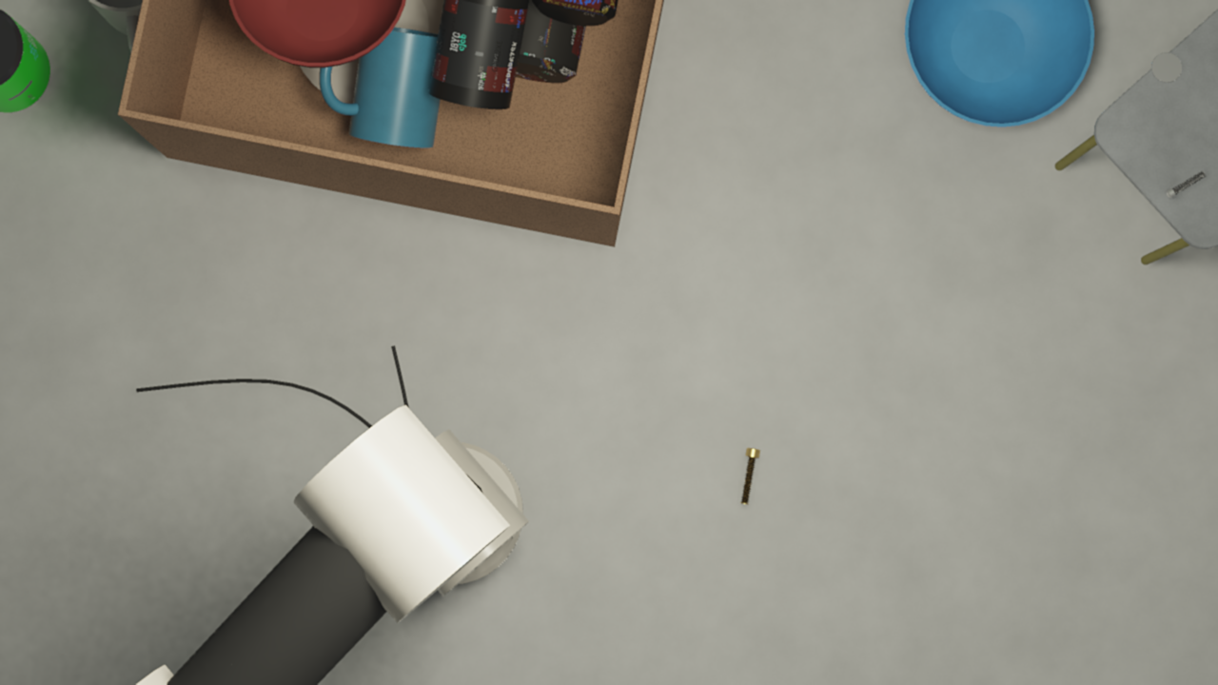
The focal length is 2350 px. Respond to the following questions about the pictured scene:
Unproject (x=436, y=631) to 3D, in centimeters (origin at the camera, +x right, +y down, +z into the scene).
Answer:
(-14.9, 24.9, 203.3)

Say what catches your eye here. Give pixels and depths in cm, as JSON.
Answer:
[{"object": "bolt", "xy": [749, 473], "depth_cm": 203.7}]

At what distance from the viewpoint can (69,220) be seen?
6.743ft

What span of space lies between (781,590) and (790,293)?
0.849 feet

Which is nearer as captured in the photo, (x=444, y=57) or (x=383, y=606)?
(x=383, y=606)

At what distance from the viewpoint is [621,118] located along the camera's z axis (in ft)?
6.78

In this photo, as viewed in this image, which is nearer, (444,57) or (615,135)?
(444,57)

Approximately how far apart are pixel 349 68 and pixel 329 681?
533mm

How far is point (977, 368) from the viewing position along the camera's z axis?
2.06 metres

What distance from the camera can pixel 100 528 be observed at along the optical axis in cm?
203.5

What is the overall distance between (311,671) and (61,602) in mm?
615

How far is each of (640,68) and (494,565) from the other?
0.45 metres

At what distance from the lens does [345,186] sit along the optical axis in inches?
79.22

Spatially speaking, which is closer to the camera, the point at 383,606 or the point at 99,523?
the point at 383,606

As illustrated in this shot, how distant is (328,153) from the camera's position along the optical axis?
184.1 centimetres

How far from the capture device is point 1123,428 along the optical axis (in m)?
2.05

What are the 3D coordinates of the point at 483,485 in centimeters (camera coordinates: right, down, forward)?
(-10.2, 11.6, 190.9)

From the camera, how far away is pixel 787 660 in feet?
6.67
